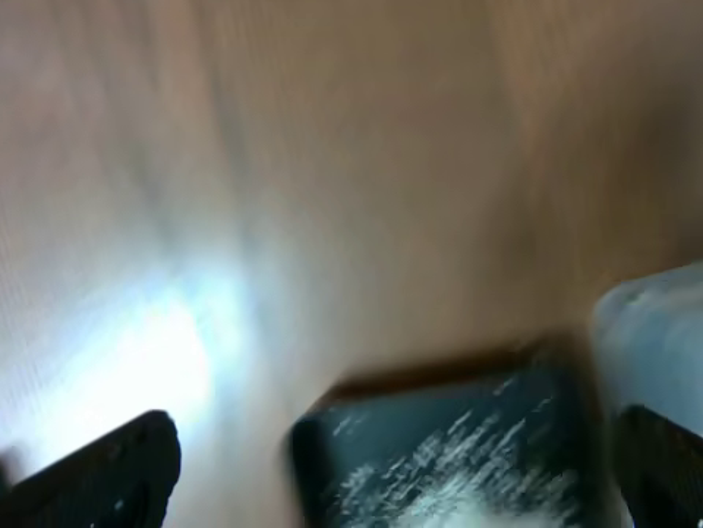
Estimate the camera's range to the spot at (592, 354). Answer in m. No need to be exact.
0.31 meters
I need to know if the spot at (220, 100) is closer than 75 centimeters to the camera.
yep
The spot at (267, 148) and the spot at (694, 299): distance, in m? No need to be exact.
0.30 meters
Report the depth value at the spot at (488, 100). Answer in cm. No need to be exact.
31 centimeters
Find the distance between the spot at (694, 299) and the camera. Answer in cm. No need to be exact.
30 centimeters
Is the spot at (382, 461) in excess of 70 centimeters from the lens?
nope
